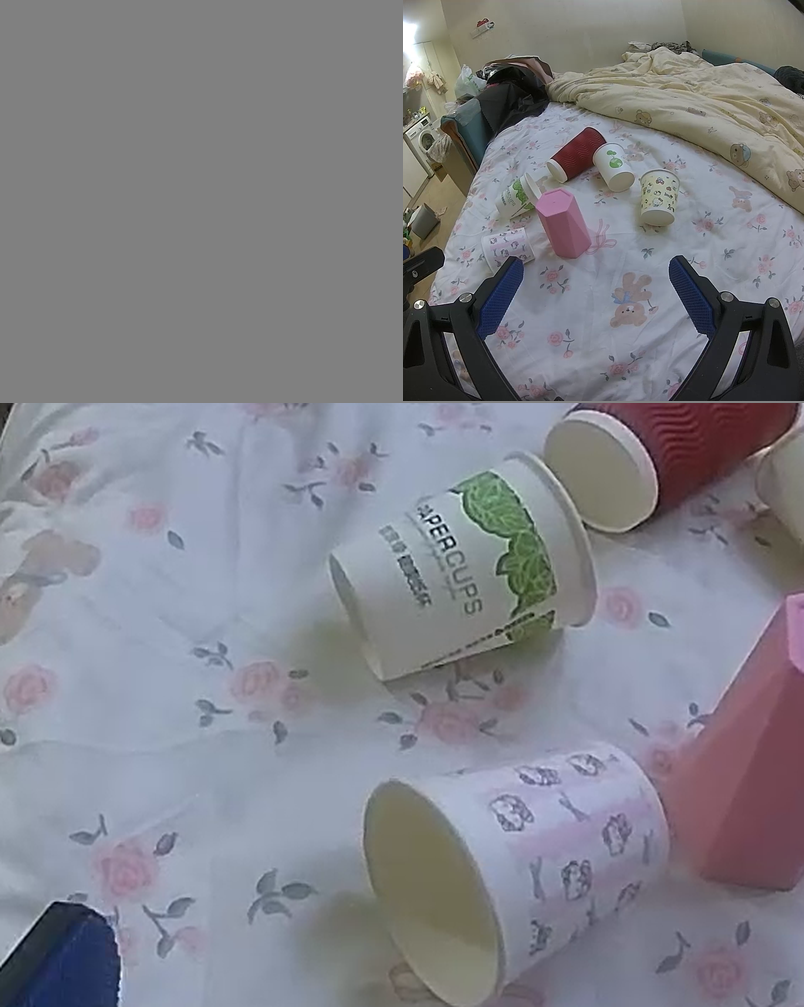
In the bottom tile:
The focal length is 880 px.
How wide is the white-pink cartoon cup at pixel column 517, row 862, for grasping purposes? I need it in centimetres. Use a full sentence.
The white-pink cartoon cup at pixel column 517, row 862 has a width of 6 centimeters.
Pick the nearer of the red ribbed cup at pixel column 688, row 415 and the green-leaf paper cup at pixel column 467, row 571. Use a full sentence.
Of the red ribbed cup at pixel column 688, row 415 and the green-leaf paper cup at pixel column 467, row 571, nearest the camera position is the green-leaf paper cup.
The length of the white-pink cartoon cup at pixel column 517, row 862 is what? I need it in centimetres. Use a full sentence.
Judging from the image, the white-pink cartoon cup at pixel column 517, row 862 is about 9 centimeters long.
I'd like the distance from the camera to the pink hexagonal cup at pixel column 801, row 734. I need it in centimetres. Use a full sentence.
From where the picture was taken, the pink hexagonal cup at pixel column 801, row 734 is about 24 centimeters away.
